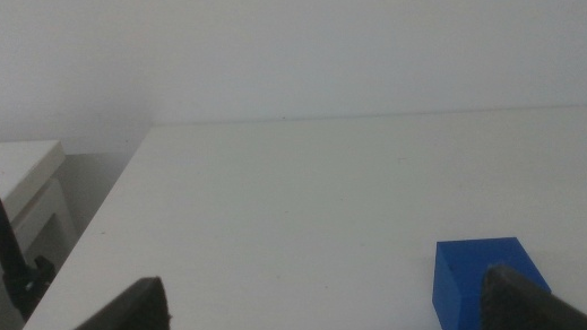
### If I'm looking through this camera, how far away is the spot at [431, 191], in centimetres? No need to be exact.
47 cm.

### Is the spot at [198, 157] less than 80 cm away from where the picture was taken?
Yes.

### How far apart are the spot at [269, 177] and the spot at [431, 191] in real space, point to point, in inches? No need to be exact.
6 in.

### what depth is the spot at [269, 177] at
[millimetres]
521 mm.

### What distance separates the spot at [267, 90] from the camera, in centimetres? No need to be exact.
63 cm.

